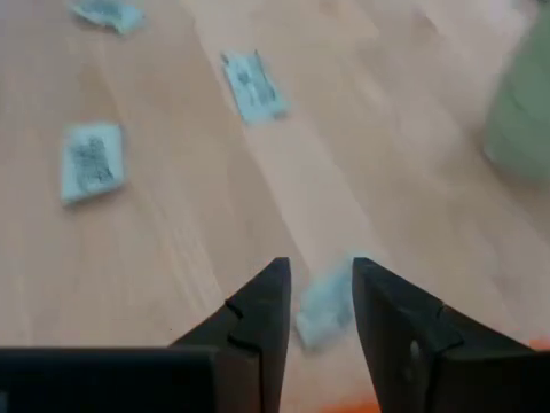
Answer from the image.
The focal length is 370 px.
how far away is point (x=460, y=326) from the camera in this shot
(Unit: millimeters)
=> roughly 64 millimeters
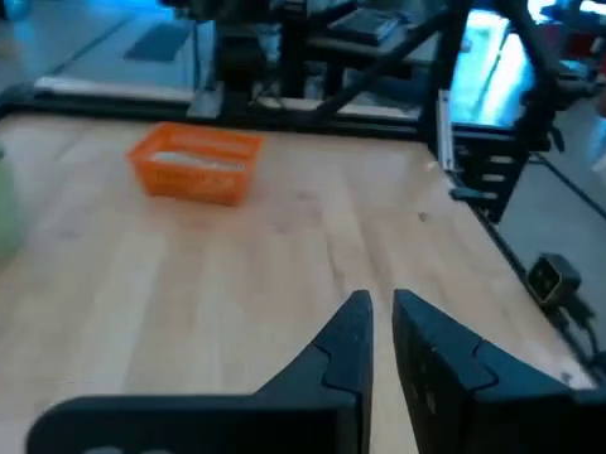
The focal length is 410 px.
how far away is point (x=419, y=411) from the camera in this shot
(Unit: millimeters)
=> roughly 80 millimeters
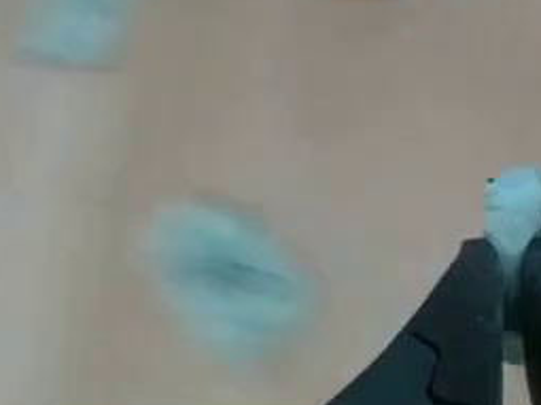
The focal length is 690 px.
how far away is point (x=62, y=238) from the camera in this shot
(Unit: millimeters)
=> roughly 263 millimeters
